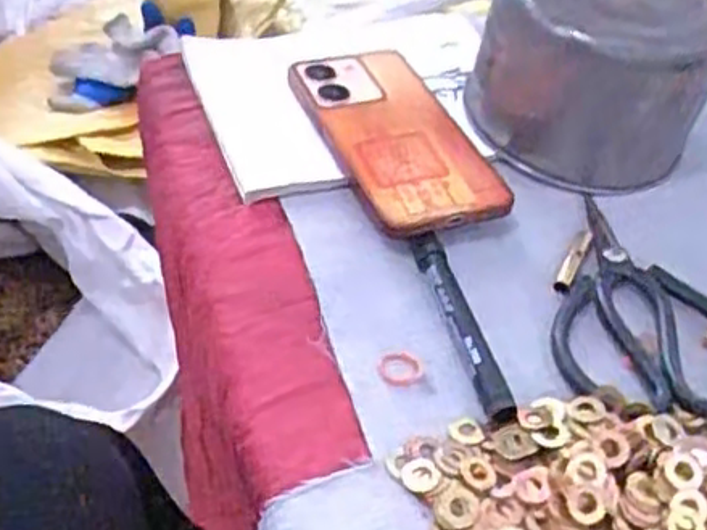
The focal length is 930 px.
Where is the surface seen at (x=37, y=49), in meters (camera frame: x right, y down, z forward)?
(-0.352, -0.241, 1.043)

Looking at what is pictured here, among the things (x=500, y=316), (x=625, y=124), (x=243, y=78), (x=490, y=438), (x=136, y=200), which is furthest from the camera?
(x=136, y=200)

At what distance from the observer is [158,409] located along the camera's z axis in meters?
0.667

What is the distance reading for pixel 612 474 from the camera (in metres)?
0.382

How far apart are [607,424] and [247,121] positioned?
0.331 metres

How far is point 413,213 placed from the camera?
47.5 centimetres

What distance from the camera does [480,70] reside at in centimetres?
55.0

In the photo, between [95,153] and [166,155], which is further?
[95,153]

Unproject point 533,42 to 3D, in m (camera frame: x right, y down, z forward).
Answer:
(0.097, -0.119, 0.496)

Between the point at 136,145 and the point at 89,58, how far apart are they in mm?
123

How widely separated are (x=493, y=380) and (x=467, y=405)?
1.7 centimetres

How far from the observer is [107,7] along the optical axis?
110.5cm

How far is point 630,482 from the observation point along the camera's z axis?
38.1 cm

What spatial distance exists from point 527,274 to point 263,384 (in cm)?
14.9

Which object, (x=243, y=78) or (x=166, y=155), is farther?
(x=243, y=78)

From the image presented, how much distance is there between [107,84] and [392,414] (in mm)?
624

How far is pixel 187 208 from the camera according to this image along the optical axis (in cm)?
48.7

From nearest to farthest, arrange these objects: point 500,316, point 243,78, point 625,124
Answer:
point 500,316, point 625,124, point 243,78

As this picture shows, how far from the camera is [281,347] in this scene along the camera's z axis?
0.432 meters

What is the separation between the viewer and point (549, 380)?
1.407ft

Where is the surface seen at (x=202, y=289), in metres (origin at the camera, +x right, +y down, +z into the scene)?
(-0.074, 0.012, 0.452)

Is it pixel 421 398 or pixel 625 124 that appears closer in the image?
pixel 421 398

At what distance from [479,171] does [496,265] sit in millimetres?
54
